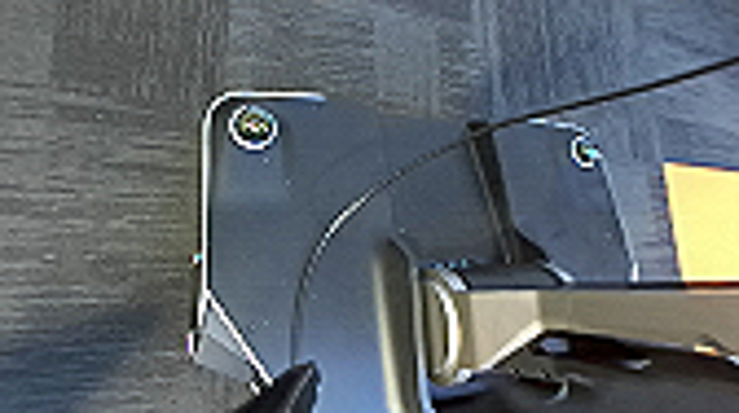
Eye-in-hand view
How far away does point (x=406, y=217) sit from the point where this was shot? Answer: The camera is 58.7 centimetres from point (x=406, y=217).
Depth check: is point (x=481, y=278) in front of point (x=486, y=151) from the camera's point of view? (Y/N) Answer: Y
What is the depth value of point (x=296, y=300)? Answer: Around 47.2 centimetres.
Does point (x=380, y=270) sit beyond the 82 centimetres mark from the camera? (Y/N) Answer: N
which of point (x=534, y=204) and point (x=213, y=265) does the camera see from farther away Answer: Point (x=534, y=204), by depth.
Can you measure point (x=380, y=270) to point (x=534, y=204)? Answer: Estimated: 31.3 centimetres.
